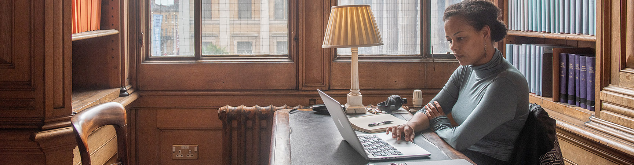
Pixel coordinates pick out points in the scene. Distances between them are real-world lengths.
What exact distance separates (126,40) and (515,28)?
2.22m

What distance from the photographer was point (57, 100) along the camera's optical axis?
189 centimetres

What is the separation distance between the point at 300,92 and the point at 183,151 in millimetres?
812

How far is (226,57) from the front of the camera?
2.97 m

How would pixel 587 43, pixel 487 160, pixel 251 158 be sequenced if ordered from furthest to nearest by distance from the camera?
pixel 251 158
pixel 587 43
pixel 487 160

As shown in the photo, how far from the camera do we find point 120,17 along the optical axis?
267 centimetres

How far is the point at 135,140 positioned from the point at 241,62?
2.63 feet

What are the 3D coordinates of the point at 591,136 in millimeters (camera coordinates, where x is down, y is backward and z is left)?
(218, -1953, -1115)

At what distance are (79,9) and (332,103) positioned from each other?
4.55 ft

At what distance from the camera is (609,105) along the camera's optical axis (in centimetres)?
191

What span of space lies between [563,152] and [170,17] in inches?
89.4

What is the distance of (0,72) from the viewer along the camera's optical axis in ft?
5.99

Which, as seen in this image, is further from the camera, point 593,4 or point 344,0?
point 344,0

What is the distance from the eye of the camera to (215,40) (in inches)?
117

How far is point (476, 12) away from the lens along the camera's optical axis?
1.85 metres

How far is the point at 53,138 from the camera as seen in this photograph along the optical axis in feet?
6.12

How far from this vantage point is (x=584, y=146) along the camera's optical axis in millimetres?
2070

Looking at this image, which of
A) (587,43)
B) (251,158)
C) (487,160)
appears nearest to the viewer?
(487,160)

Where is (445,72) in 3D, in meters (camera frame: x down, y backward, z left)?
(-0.07, -3.00, -0.80)

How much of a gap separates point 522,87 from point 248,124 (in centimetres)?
167

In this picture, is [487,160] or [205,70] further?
[205,70]

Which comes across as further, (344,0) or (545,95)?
(344,0)

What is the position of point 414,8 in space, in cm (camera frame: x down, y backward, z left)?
(-46, -300, -60)
